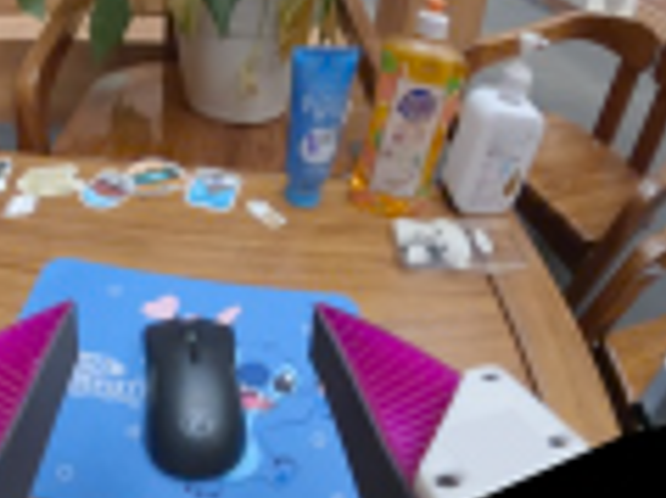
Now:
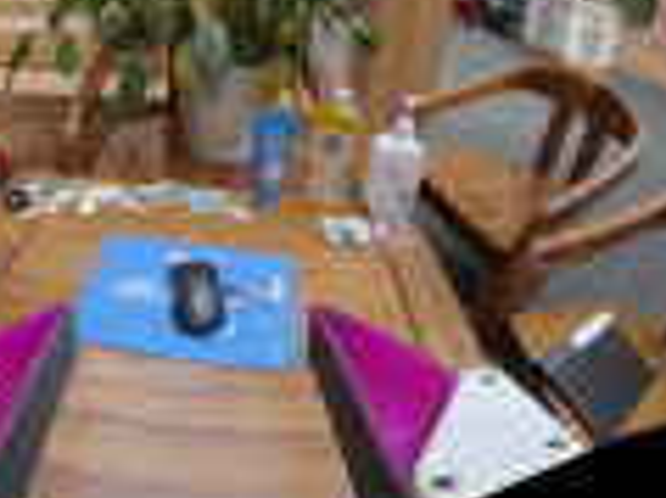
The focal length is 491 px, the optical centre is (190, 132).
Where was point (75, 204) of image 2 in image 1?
[5, 201]
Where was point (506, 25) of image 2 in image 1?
out of view
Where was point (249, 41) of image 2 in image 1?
out of view
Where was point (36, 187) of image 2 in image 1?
out of view
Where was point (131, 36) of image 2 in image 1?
out of view
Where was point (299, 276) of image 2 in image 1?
hidden
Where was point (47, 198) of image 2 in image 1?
out of view
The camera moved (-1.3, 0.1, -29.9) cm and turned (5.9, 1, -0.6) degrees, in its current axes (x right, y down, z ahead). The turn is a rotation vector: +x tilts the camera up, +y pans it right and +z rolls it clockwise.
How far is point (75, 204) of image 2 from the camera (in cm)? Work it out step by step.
Match in image 1: (5, 201)
Lens distortion: too large to triangulate
Estimated depth ≈ 74.7 cm
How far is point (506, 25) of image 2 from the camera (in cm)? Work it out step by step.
Match in image 1: out of view, so can't triangulate
Estimated depth ≈ 621.5 cm
